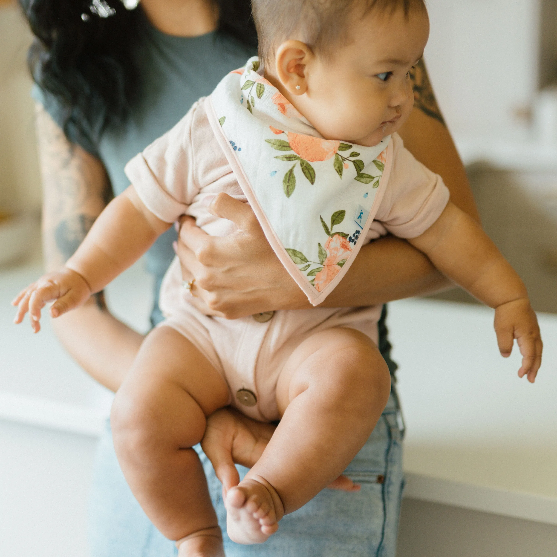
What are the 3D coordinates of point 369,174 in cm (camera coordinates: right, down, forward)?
(9, -11, 67)

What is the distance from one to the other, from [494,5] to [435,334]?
182 centimetres

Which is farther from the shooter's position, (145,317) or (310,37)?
(145,317)

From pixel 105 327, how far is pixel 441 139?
0.59 metres

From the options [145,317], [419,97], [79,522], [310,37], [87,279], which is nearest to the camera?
[310,37]

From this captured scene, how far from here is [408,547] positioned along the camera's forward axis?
3.28 ft

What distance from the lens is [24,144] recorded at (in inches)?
89.9

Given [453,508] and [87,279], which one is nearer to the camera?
[87,279]

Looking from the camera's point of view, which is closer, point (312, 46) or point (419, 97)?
point (312, 46)

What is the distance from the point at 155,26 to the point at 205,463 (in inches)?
24.9

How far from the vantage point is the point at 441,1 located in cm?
264

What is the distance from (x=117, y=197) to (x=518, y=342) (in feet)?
1.58

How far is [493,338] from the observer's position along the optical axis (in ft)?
4.21

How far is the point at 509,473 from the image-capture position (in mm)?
925

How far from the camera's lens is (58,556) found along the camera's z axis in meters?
1.14

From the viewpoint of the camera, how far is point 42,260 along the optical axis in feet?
6.72

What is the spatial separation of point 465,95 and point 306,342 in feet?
7.75

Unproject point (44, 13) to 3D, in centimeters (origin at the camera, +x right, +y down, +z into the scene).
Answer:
(-34, -39, 94)

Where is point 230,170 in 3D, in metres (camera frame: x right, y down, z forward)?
(-0.05, -0.12, 0.70)

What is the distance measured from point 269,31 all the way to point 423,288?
38 centimetres

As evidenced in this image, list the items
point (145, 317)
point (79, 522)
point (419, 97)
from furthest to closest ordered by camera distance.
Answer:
1. point (145, 317)
2. point (79, 522)
3. point (419, 97)

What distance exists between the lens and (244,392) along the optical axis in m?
0.75

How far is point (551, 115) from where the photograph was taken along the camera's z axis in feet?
8.15
